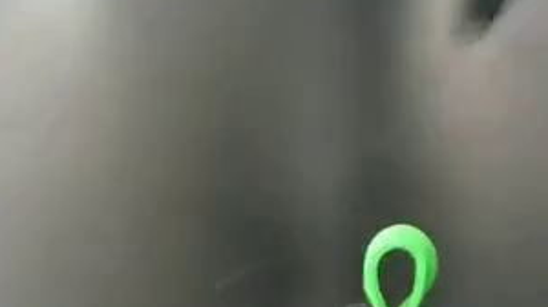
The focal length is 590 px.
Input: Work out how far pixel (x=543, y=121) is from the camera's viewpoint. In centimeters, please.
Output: 15.5 cm
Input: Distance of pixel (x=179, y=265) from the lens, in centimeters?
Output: 14.7 cm
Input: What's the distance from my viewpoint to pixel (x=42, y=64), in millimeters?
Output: 199 mm
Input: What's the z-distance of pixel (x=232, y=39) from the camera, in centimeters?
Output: 19.3 cm
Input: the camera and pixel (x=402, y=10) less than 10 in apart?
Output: Yes
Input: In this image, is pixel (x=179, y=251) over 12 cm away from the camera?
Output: Yes
